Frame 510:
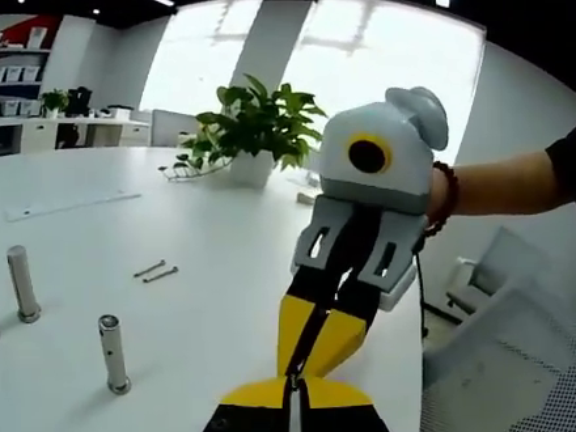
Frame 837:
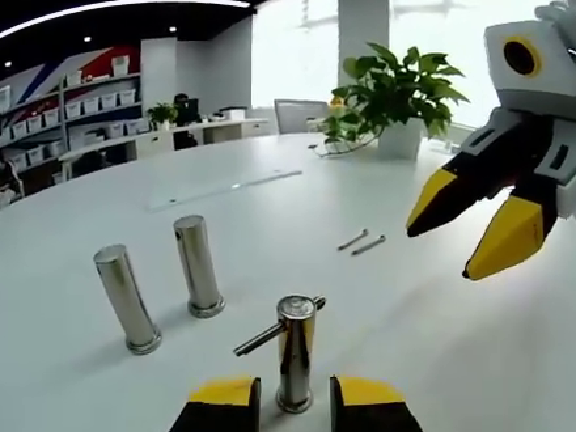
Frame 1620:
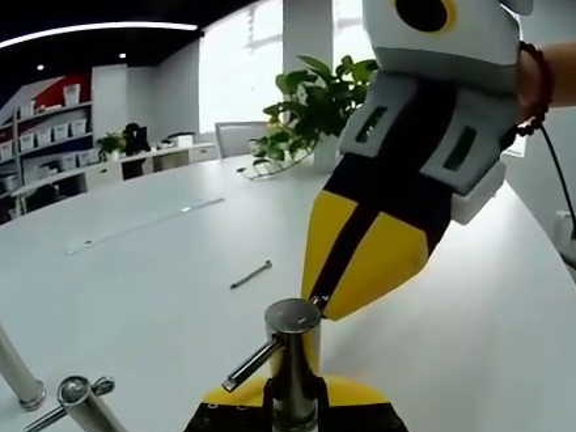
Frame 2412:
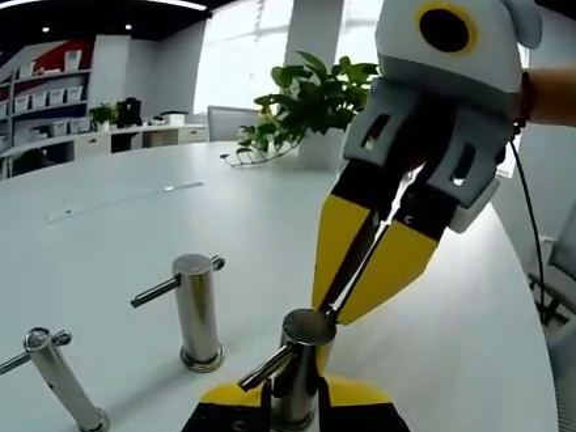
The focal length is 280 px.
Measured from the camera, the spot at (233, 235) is 309 millimeters away.
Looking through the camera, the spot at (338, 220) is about 112 millimeters away.
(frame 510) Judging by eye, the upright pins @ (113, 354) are 127 millimeters from the camera.
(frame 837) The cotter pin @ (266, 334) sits 87 millimeters from the camera.
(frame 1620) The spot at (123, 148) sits 2924 millimeters from the camera.
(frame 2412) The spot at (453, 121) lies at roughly 119 millimeters from the camera.
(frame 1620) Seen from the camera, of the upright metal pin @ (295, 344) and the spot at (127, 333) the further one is the spot at (127, 333).
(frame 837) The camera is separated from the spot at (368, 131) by 728 millimeters.
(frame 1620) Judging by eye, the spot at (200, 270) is 250 millimeters from the camera.
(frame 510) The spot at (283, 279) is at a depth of 375 millimeters.
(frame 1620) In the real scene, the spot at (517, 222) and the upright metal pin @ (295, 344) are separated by 563 millimeters, point to point.
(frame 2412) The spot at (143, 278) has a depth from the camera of 207 millimeters.
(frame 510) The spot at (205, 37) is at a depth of 3141 millimeters.
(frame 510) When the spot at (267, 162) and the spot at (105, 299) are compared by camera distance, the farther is the spot at (267, 162).
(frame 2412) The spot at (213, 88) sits 3755 millimeters from the camera.
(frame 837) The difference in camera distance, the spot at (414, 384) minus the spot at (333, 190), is -315 millimeters.
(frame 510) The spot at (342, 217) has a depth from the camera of 186 millimeters.
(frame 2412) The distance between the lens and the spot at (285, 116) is 785 millimeters.
